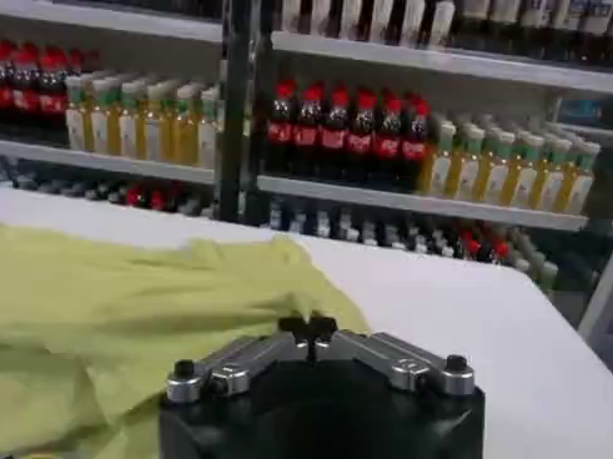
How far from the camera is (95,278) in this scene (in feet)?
1.413

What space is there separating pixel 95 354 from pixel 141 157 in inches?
35.61

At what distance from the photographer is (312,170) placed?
3.703ft

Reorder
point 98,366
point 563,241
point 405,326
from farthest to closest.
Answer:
point 563,241 → point 405,326 → point 98,366

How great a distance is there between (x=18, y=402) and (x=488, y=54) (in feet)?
3.711

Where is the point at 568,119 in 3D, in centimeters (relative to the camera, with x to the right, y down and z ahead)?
(81.7, -34.4, 130.4)

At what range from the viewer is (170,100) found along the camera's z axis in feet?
3.639

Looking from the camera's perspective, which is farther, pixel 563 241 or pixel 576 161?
pixel 563 241

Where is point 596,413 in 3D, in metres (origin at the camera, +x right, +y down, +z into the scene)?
(0.246, 0.156, 0.350)

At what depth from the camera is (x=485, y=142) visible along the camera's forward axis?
1.079 m

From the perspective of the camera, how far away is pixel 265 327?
1.301ft

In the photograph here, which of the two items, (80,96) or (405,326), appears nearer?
(405,326)

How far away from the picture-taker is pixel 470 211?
3.582ft

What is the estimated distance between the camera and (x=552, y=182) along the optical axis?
1087mm

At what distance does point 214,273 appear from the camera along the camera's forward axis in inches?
18.73

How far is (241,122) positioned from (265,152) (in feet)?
0.461

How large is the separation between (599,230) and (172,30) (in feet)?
3.865

